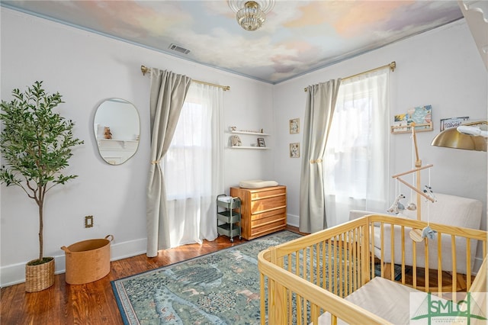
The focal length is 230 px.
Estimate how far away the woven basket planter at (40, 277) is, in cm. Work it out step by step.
Edge pixels: (37, 259), (37, 291)
Physical span ≈ 28.9 cm
Apparent span = 291 - 259 = 32 px
Distance = focal length × physical span / apparent span = 230 × 28.9 / 32 = 207.7 cm
